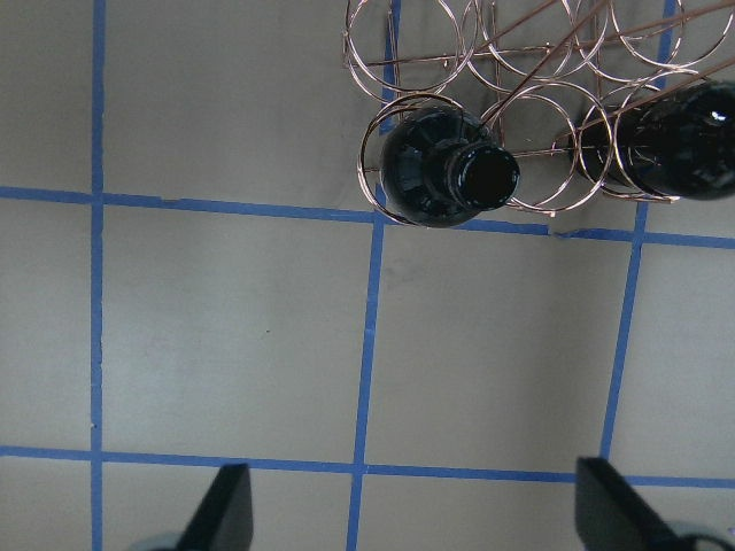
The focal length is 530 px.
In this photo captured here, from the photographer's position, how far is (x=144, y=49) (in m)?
0.440

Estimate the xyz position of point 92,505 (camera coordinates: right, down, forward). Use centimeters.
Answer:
(-26.8, 22.2, 50.3)

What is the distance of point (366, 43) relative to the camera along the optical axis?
1.468 ft

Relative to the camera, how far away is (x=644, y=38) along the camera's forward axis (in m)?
0.455

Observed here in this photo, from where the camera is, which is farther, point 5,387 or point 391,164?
point 5,387

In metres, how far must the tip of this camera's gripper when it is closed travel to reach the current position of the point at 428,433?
0.361

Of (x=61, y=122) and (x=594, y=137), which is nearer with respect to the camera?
(x=594, y=137)

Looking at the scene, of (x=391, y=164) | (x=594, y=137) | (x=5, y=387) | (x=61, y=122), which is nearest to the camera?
(x=391, y=164)

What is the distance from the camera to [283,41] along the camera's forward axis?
44.4 cm

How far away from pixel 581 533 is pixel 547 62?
16.21 inches

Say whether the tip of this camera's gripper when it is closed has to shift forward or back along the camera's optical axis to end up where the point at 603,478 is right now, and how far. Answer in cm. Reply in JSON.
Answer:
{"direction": "back", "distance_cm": 2.9}

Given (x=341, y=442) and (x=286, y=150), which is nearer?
(x=286, y=150)

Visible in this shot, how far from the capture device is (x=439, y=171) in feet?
0.882

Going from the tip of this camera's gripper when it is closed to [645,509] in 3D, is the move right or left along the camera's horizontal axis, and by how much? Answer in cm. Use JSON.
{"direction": "right", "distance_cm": 4.9}

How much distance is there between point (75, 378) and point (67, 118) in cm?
22.9

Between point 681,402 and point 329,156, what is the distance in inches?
16.10

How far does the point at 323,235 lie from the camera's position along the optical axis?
0.472 metres

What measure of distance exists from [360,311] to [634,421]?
0.288 meters

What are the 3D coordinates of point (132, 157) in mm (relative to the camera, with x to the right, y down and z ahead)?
(-207, -98, 454)

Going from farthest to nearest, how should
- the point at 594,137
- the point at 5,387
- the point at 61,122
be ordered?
1. the point at 5,387
2. the point at 61,122
3. the point at 594,137

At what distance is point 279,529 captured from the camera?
51.5cm

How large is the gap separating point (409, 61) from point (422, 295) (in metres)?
0.203

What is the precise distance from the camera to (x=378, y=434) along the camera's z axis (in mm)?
504

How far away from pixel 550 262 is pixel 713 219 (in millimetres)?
155

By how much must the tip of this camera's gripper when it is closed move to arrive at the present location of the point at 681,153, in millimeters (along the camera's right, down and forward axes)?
(171, -131, 153)

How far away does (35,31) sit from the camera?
43.4 centimetres

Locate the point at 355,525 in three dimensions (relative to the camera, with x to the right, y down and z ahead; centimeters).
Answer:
(-1.8, 24.7, 51.8)
